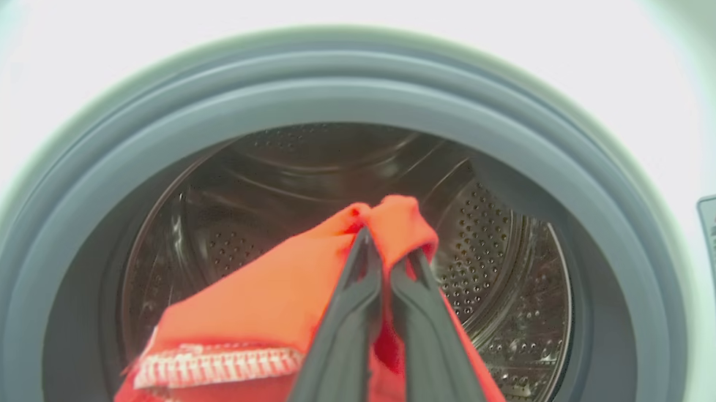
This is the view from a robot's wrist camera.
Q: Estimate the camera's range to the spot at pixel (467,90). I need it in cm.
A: Approx. 12.3 cm
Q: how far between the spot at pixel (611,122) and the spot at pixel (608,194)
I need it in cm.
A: Approx. 2.7 cm
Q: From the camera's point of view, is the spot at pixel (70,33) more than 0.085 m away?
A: Yes
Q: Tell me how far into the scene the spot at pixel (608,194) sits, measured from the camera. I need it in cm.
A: Approx. 12.9 cm
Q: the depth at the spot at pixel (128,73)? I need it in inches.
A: Approx. 5.1 in
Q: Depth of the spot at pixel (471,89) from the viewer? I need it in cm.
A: Approx. 12.3 cm
